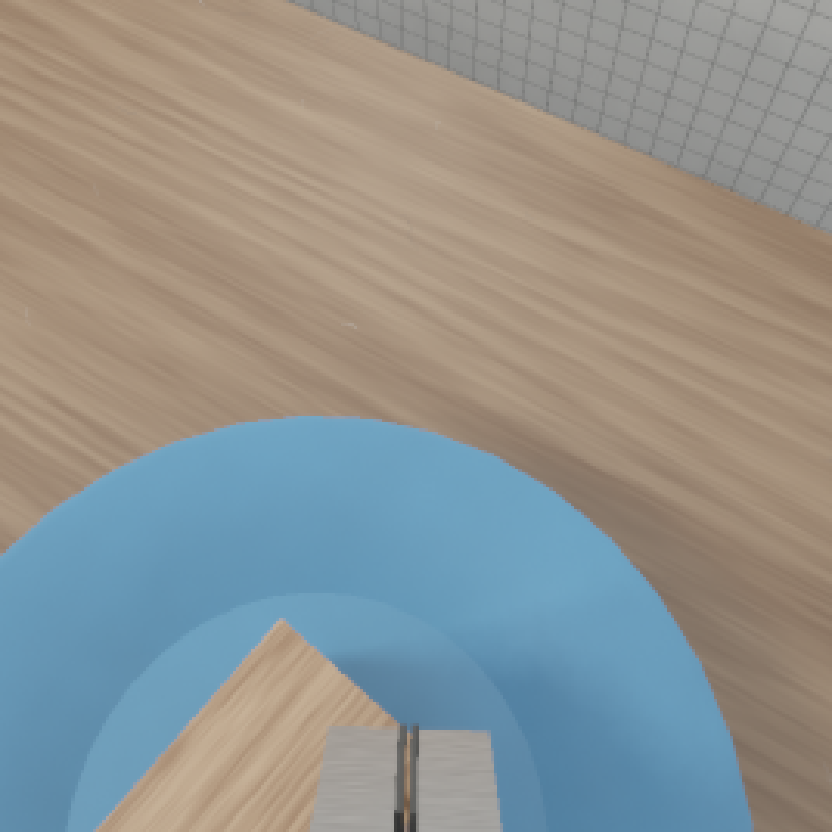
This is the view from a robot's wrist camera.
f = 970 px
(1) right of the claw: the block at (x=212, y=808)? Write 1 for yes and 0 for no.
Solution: 0
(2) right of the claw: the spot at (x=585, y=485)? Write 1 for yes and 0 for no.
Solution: 1
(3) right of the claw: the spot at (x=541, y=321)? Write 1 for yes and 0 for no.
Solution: 1
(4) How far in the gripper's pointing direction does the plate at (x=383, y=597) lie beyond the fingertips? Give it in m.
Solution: 0.080 m
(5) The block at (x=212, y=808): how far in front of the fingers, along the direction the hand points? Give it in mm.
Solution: 8 mm
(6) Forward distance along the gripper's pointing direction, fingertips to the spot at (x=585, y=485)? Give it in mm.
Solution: 101 mm
